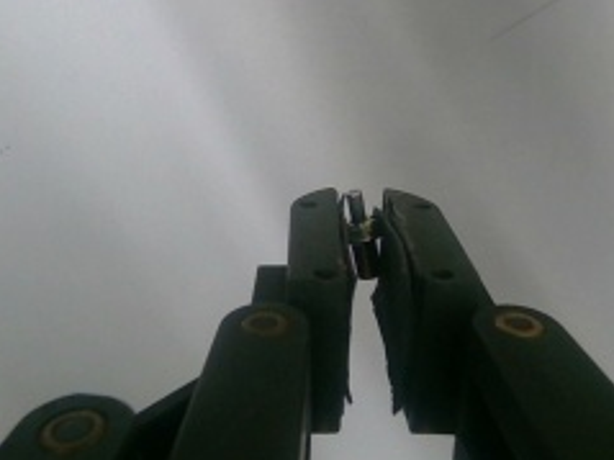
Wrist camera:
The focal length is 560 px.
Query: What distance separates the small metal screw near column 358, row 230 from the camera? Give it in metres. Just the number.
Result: 0.106
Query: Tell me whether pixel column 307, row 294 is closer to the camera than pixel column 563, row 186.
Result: Yes
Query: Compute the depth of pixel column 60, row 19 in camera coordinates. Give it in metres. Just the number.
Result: 0.171
